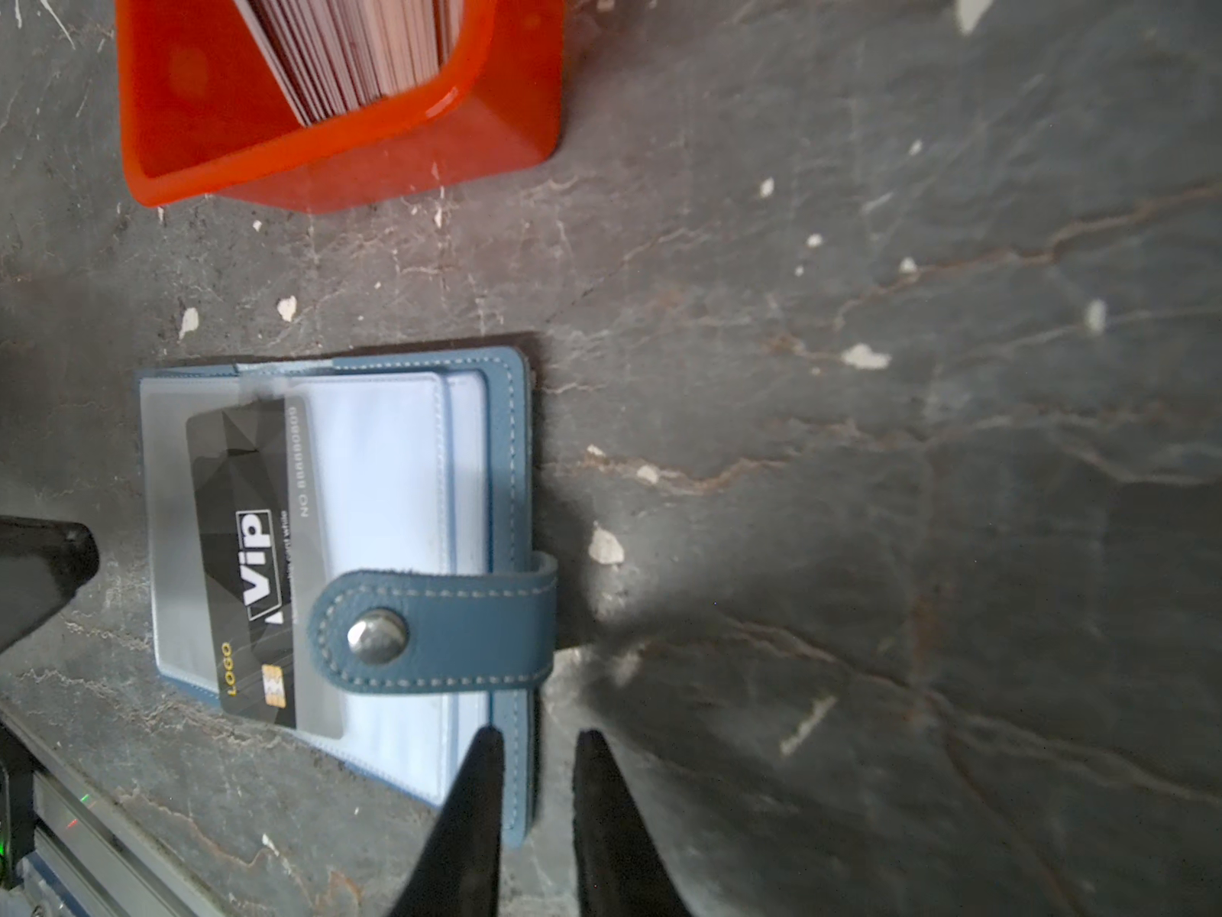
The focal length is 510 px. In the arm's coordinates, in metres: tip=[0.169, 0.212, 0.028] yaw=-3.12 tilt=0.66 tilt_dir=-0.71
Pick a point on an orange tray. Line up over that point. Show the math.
Orange tray: at (211, 131)
Spot straight below the gripper: (579, 705)
Error right in the picture ≈ -0.079 m
Error up in the picture ≈ 0.120 m
Picture right, in the arm's axes = (cos(yaw), sin(yaw)) = (cos(-3.12), sin(-3.12)) = (-1.000, -0.022)
Picture up, in the arm's axes = (-sin(yaw), cos(yaw)) = (0.022, -1.000)
Move = error right × picture right + error up × picture up = -0.079 × (-1.000, -0.022) + 0.120 × (0.022, -1.000) = (0.082, -0.118) m
New position = tip + move = (0.169, 0.212) + (0.082, -0.118) = (0.251, 0.094) m
Length of the move = √(0.082² + (-0.118)²) = 0.144 m
Lined up before moving (within 0.02 m)? 0.144 ≥ 0.02, so no
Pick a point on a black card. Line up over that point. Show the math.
Black card: at (237, 437)
Spot straight below the gripper: (579, 705)
Error right in the picture ≈ -0.099 m
Error up in the picture ≈ 0.054 m
Picture right, in the arm's axes = (cos(yaw), sin(yaw)) = (cos(-3.12), sin(-3.12)) = (-1.000, -0.022)
Picture up, in the arm's axes = (-sin(yaw), cos(yaw)) = (0.022, -1.000)
Move = error right × picture right + error up × picture up = -0.099 × (-1.000, -0.022) + 0.054 × (0.022, -1.000) = (0.100, -0.052) m
New position = tip + move = (0.169, 0.212) + (0.100, -0.052) = (0.269, 0.160) m
Length of the move = √(0.100² + (-0.052)²) = 0.113 m
Lined up before moving (within 0.02 m)? 0.113 ≥ 0.02, so no
